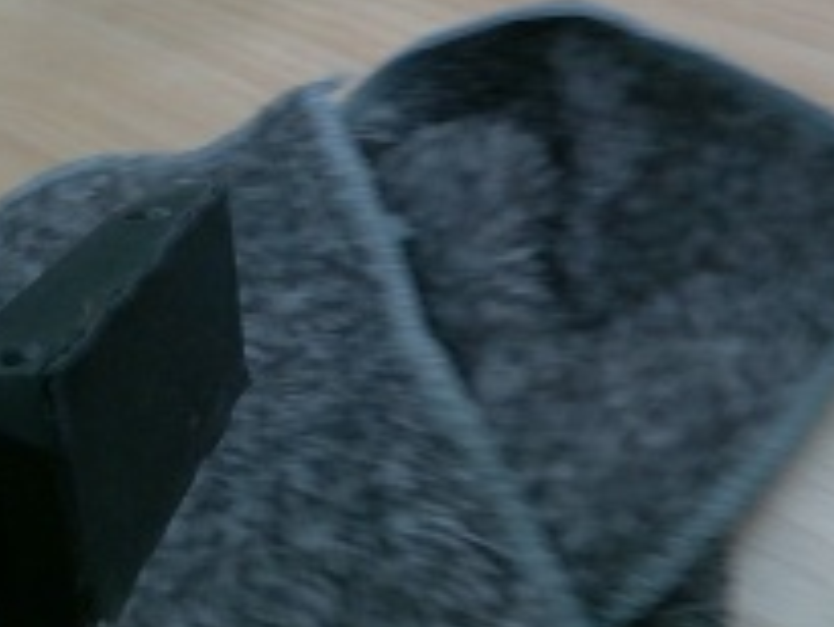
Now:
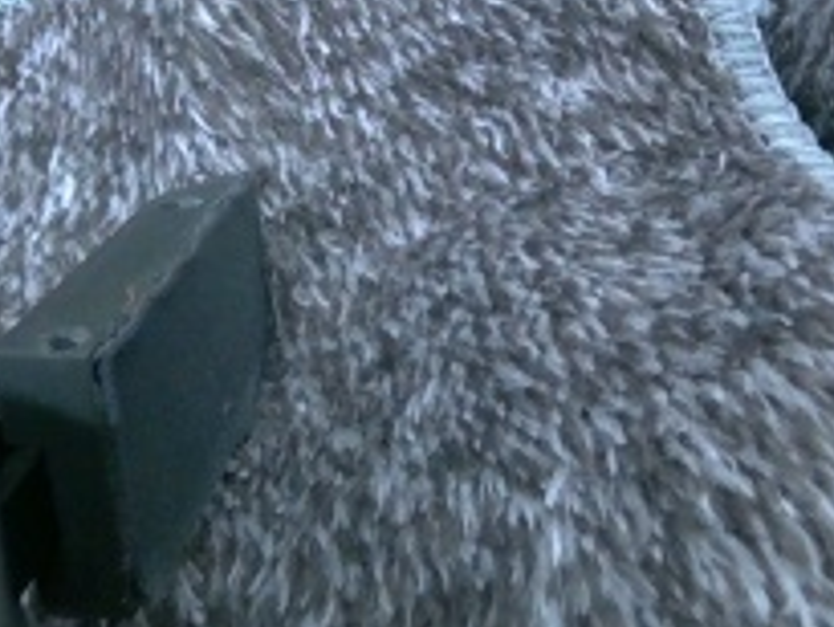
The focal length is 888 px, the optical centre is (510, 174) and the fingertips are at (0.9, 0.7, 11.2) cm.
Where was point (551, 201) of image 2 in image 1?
[278, 367]
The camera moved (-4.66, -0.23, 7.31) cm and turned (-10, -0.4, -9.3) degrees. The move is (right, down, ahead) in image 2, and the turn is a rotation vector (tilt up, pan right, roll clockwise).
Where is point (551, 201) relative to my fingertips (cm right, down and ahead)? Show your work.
In image 1: (278, 367)
Lens distortion: small
With the camera's turn undone = (278, 367) rotated by (10, 0.4, 9.3) degrees = (274, 171)
Disparity in x = 274 - 551 = -277 px
Pixels from centre = 274 - 510 = -236 px
Depth = (focal length * move right - pixels from centre * move ahead) / disparity = (888 * (-4.66) - (-236) * 7.31) / (-277) = (-4138.08 - (-1725.16)) / (-277) = -2412.92 / (-277) = 8.7 cm
Right of the camera = (x - centre x) * depth / focal length = (551 - 510) * 8.7 / 888 = 0.4 cm
Down from the camera = (y - centre y) * depth / focal length = (201 - 174) * 8.7 / 888 = 0.3 cm
Offset = (right, down, depth) - fingertips = (0.4, 0.3, 8.7) - (0.9, 0.7, 11.2) = (-0.5, -0.4, -2.5) cm
Between the fingers? maybe
